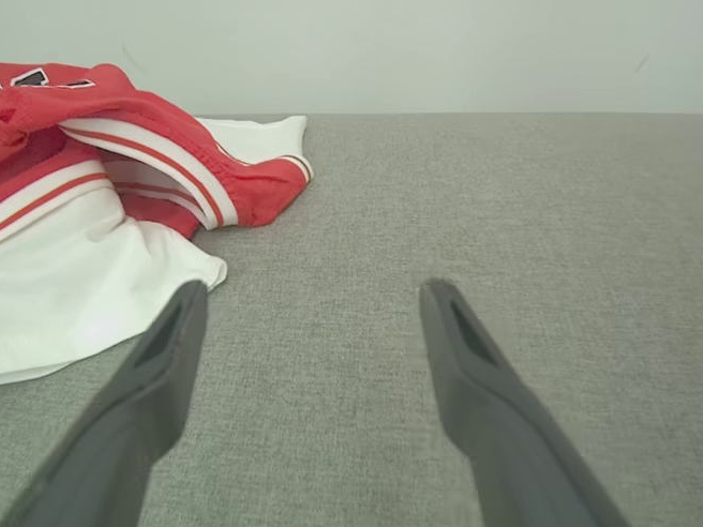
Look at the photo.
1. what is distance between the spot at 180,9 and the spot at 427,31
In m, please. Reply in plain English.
The segment joining the spot at 180,9 and the spot at 427,31 has a length of 0.285 m.
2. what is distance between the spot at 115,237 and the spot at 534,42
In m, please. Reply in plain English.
The segment joining the spot at 115,237 and the spot at 534,42 has a length of 0.528 m.
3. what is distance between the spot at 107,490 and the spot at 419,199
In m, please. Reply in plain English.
The segment joining the spot at 107,490 and the spot at 419,199 has a length of 0.275 m.
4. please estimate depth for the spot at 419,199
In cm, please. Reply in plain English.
The depth of the spot at 419,199 is 32.1 cm.
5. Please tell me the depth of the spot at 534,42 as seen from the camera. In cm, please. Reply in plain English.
The estimated depth of the spot at 534,42 from the camera is 60.3 cm.
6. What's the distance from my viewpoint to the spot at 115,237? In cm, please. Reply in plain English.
The distance from the camera to the spot at 115,237 is 25.5 cm.
